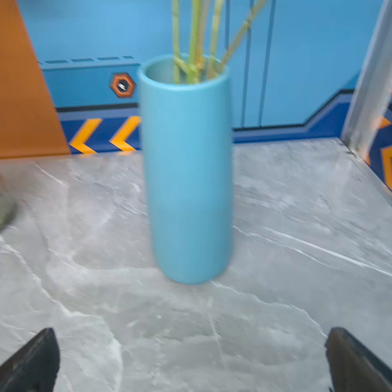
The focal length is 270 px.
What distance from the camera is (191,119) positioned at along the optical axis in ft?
0.653

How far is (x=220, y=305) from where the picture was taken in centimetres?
30.0

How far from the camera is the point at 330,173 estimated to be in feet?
1.492

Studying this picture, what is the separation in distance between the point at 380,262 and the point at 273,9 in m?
0.378

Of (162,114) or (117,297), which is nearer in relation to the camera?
(162,114)

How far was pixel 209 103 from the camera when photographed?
0.644 ft

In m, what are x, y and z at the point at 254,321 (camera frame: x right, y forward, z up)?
(0.060, 0.286, -0.121)

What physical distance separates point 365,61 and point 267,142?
213 mm

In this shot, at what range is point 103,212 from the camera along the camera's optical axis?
0.406 m

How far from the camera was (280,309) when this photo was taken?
0.294 meters

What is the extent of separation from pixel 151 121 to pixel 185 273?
0.545 ft

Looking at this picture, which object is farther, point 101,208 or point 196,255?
point 101,208

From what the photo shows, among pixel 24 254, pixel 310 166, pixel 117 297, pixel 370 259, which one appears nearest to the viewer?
pixel 117 297

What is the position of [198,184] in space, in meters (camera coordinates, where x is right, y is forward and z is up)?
(0.001, 0.234, 0.010)

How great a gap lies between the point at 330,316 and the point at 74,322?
0.880ft

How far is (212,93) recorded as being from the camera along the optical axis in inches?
7.61

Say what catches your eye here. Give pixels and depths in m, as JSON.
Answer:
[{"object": "blue vase", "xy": [187, 171], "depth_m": 0.225}]

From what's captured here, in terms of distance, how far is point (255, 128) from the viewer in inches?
21.75
